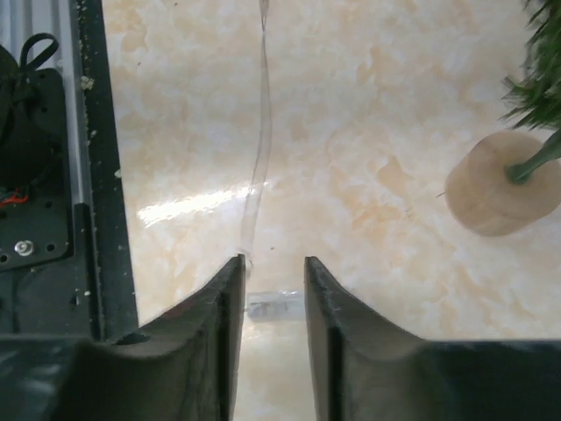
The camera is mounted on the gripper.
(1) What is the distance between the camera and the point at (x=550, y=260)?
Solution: It's 313 millimeters away.
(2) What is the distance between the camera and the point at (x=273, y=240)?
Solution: It's 328 millimeters away.
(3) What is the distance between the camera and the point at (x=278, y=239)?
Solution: It's 328 millimeters away.
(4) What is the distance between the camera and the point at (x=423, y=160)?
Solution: It's 345 millimeters away.
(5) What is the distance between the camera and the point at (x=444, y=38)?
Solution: It's 388 millimeters away.
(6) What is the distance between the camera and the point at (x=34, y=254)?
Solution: It's 322 millimeters away.
